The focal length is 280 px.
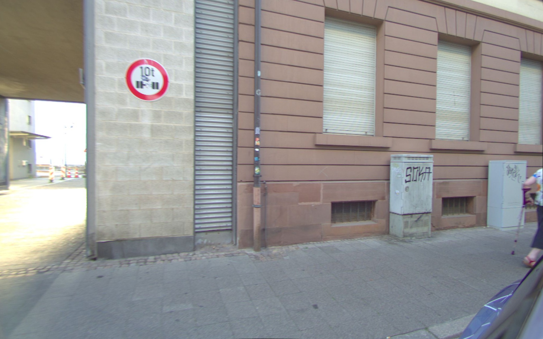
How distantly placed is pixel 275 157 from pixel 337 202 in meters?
1.56

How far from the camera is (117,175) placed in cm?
394

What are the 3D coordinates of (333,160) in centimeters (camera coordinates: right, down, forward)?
(119, -10, 505)

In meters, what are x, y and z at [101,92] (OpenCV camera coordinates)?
(-2.28, -0.97, 3.86)

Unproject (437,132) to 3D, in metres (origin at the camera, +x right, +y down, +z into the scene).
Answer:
(3.75, -0.72, 6.19)

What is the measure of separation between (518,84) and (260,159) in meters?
6.65

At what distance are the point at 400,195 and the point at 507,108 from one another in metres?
3.88

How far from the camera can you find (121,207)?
13.0 feet

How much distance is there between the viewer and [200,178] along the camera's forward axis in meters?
4.54

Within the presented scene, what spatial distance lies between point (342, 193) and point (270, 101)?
6.71 feet

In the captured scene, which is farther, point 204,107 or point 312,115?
point 312,115

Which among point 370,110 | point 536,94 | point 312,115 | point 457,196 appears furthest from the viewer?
point 536,94

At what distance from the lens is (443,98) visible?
615 cm

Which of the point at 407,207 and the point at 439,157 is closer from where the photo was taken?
the point at 407,207

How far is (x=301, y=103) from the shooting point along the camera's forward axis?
4.84 m

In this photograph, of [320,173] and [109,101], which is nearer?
[109,101]

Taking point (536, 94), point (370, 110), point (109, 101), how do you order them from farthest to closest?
point (536, 94), point (370, 110), point (109, 101)

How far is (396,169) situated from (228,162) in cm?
315

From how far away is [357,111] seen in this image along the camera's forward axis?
5.48m

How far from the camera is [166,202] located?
4158 millimetres

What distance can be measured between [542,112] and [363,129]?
565 cm

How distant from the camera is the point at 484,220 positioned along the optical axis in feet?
20.7

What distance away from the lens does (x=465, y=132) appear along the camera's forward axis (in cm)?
648
